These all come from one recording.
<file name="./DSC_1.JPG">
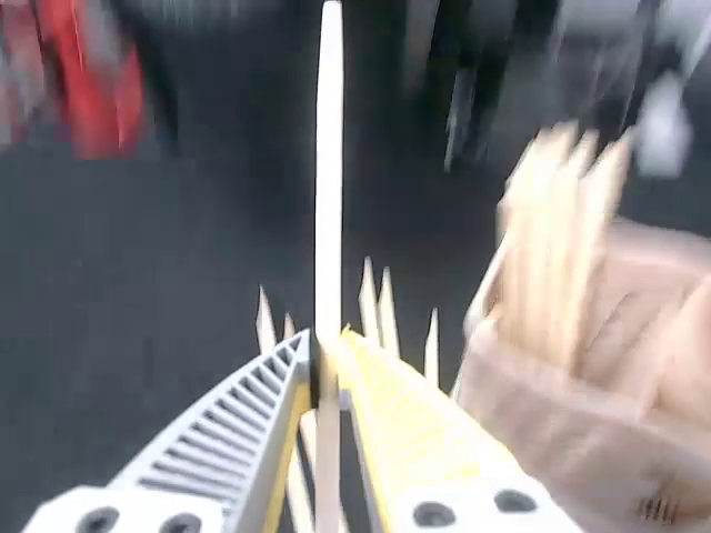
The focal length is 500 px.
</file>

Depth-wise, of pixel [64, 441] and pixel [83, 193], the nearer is pixel [64, 441].
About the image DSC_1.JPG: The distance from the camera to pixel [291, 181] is 50.3 cm.
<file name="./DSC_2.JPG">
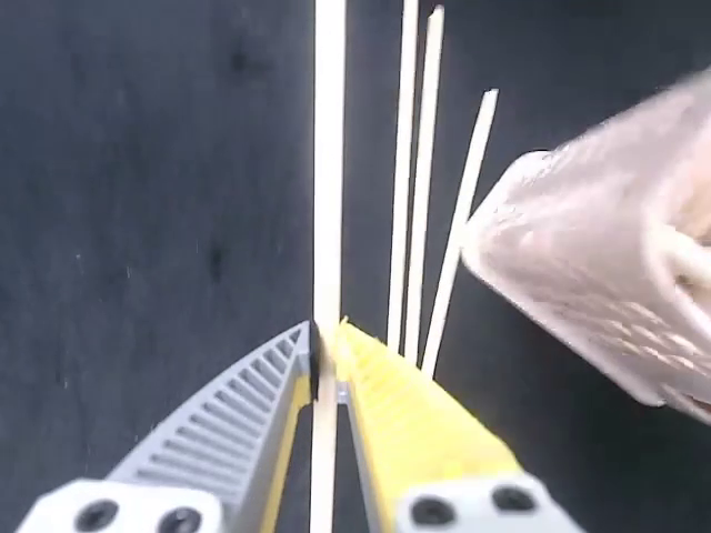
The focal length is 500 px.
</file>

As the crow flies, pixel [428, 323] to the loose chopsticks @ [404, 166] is 8.4 cm.
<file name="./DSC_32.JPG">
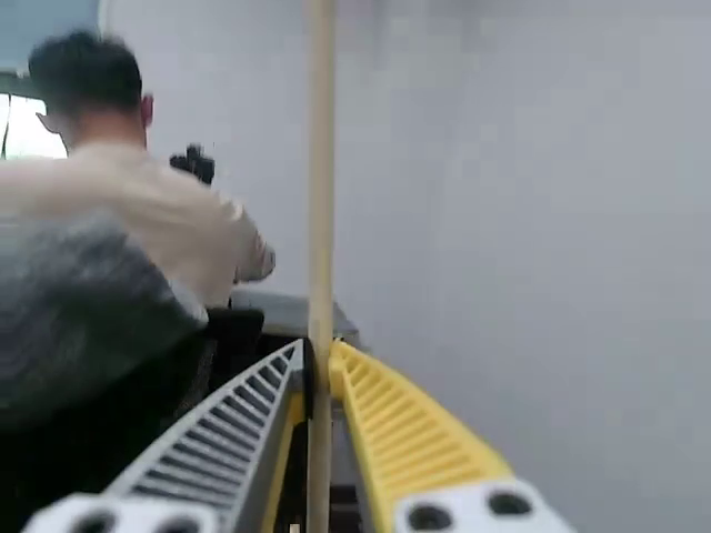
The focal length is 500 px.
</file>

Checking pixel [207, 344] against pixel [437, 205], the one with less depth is pixel [207, 344].
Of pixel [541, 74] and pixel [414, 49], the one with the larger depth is pixel [414, 49].
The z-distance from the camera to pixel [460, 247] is 139.0 cm.
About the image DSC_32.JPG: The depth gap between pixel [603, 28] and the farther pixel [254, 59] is 82.0 cm.
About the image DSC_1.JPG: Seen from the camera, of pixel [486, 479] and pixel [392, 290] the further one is pixel [392, 290].
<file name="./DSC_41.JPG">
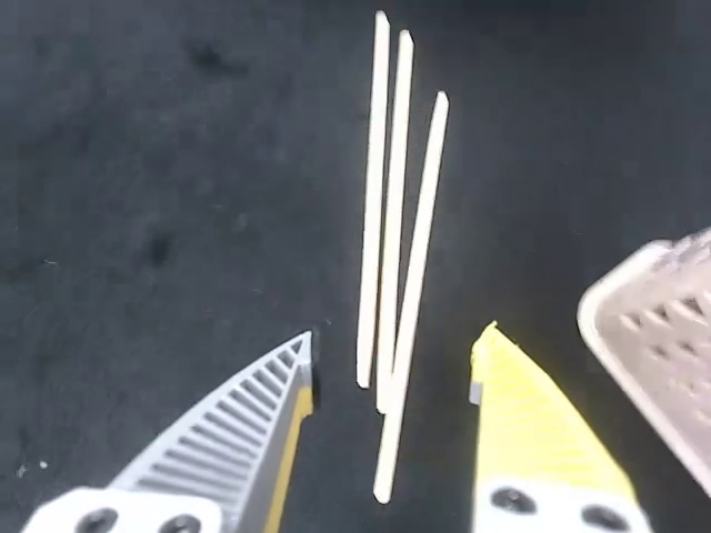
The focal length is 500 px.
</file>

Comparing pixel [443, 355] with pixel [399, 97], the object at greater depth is pixel [399, 97].
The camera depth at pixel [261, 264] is 22.4 cm.
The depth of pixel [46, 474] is 19.4 cm.
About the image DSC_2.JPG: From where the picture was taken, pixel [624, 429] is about 26.6 cm away.
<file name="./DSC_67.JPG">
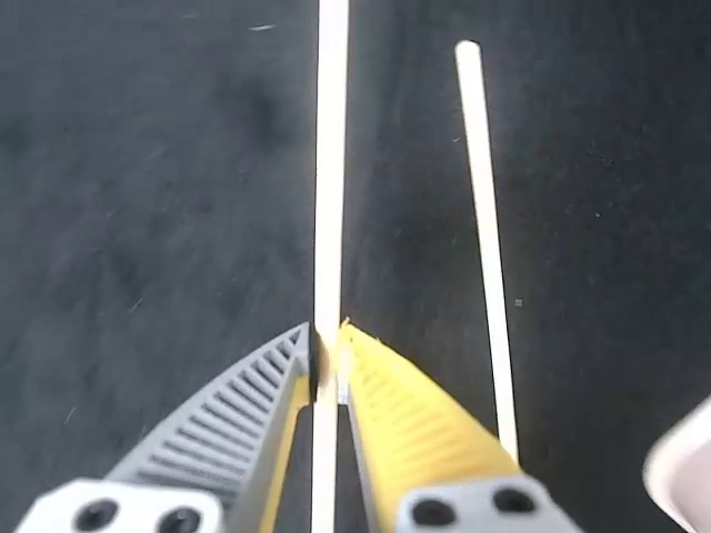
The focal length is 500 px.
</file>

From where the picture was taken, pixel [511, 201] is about 16.7 cm away.
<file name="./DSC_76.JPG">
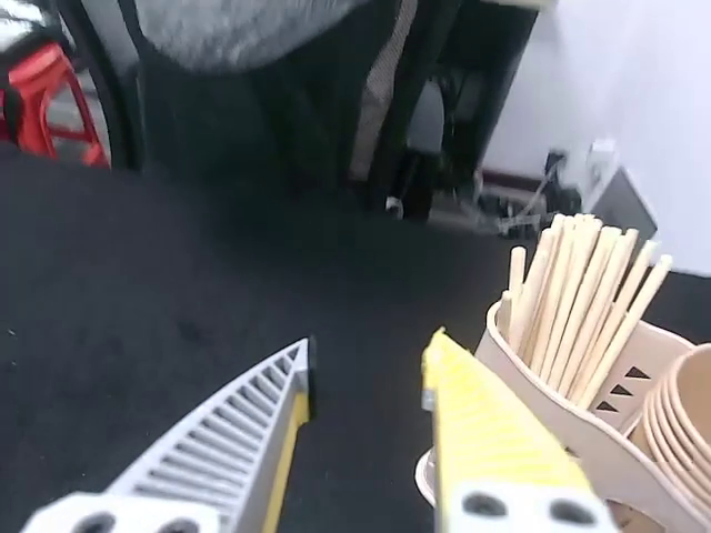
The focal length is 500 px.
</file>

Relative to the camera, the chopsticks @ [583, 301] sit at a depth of 25.0 cm.
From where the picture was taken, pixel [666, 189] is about 115.6 cm away.
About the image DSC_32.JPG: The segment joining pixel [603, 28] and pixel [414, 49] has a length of 73.5 cm.
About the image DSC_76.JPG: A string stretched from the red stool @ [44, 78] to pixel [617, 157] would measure 142.4 cm.
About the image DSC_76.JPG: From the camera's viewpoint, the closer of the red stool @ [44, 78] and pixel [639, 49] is the red stool @ [44, 78].
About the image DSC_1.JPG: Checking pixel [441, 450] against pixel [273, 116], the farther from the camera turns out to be pixel [273, 116].
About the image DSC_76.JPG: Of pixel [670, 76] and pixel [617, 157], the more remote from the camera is pixel [617, 157].
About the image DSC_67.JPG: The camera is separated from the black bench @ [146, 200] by 17.0 cm.
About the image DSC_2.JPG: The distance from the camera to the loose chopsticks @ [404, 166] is 26.8 cm.
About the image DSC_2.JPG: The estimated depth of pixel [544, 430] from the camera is 26.4 cm.
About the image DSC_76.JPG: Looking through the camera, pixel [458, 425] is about 9.5 cm away.
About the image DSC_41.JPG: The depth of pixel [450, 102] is 25.9 cm.
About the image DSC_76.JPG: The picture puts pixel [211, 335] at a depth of 40.3 cm.
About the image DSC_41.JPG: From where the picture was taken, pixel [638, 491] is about 21.5 cm away.
